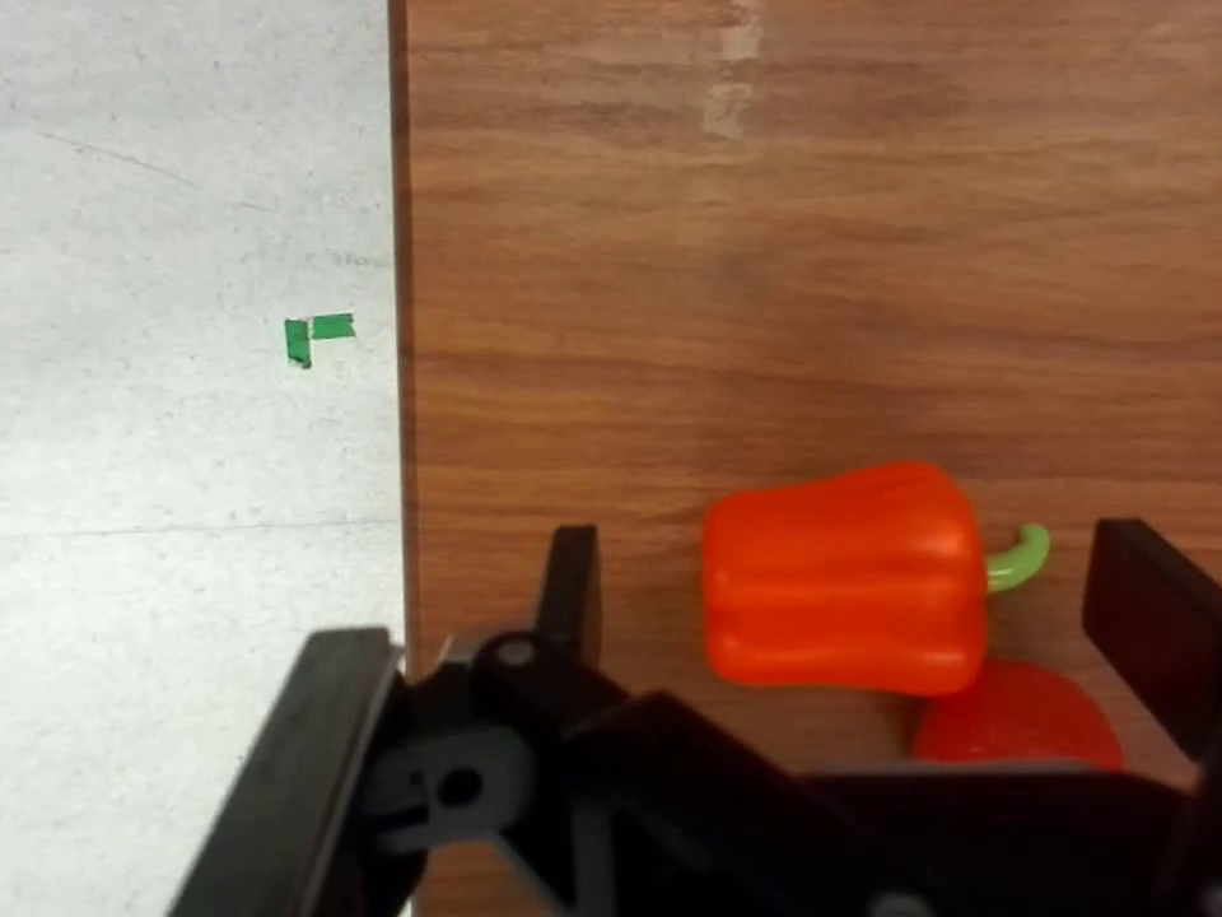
- If the robot grabbed at the view's centre and missed the pepper at (849, 581), on which side of the pepper at (849, 581) did that attempt land, right or left?
= left
- Going by the picture, should the pepper at (849, 581) be shifted right or left to make it less off-centre?
= left
